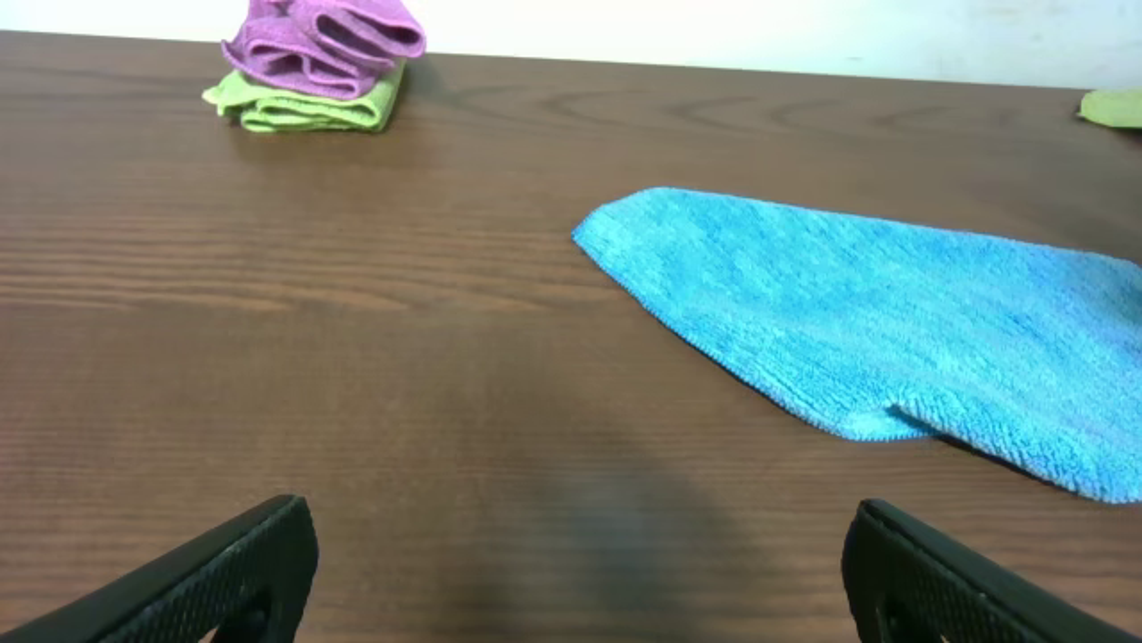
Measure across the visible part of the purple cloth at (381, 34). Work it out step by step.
Physical span ≈ 8.4 cm
Edges: (306, 34), (423, 34)
Span in pixels = 423 - 306 = 117 px
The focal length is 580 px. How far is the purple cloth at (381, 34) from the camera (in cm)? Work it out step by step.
Depth = focal length · physical span / span in pixels = 580 · 8.4 / 117 = 41.6 cm
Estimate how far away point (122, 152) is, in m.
0.40
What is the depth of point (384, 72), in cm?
44.4
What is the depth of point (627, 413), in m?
0.28
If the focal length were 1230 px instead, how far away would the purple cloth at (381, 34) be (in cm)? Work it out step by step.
Depth = focal length · physical span / span in pixels = 1230 · 8.4 / 117 = 88.3 cm
